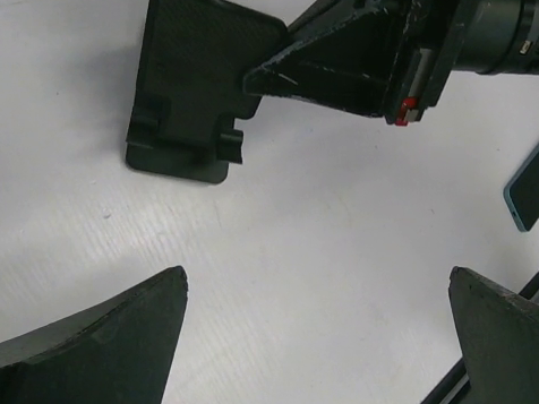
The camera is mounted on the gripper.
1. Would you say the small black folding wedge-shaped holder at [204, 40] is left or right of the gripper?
left
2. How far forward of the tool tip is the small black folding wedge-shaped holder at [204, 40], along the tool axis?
0.142m
